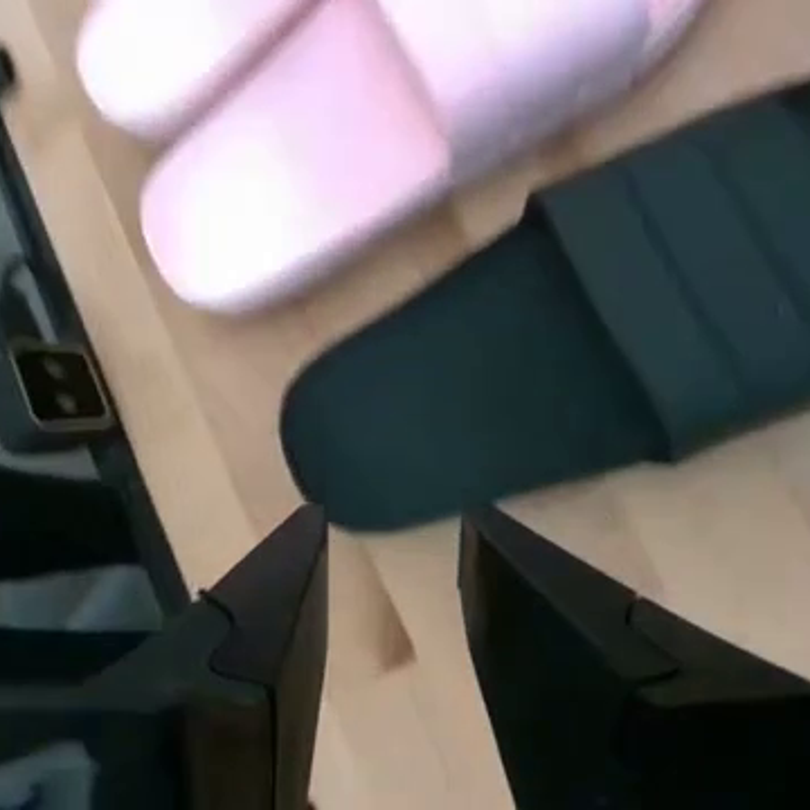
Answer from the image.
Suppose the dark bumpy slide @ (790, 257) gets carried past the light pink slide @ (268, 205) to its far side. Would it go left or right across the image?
left
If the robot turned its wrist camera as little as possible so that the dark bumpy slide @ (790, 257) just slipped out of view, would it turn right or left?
left
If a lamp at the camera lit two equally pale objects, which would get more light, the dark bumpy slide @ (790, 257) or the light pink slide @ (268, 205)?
the dark bumpy slide
